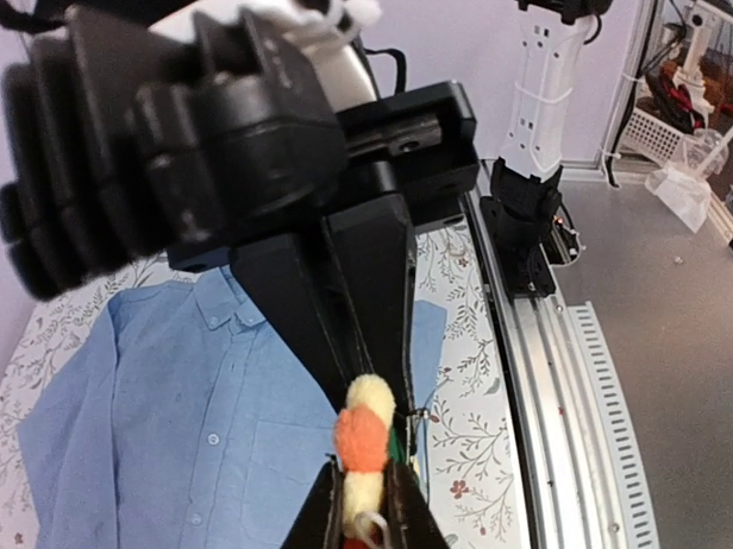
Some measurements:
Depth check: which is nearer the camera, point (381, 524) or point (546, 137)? Point (381, 524)
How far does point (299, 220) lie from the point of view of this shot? 4.2 inches
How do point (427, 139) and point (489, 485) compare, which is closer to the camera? Point (427, 139)
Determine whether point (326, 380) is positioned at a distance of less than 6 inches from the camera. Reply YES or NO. YES
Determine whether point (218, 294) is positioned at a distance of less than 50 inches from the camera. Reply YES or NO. YES
